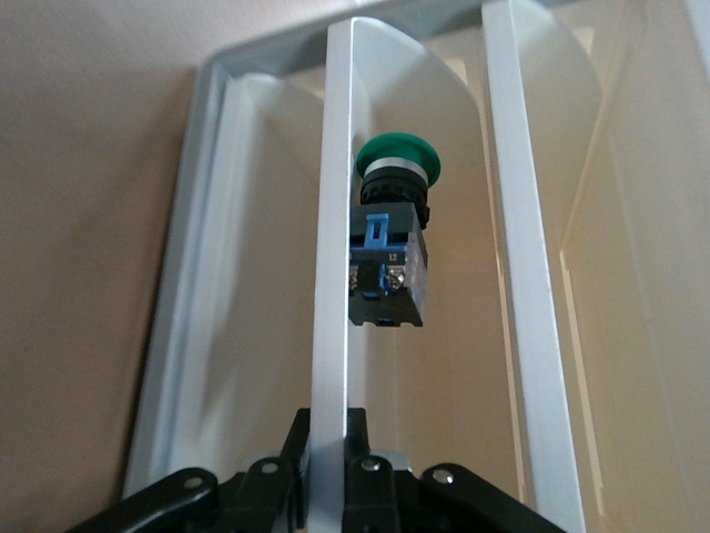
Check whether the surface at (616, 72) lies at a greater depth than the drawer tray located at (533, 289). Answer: Yes.
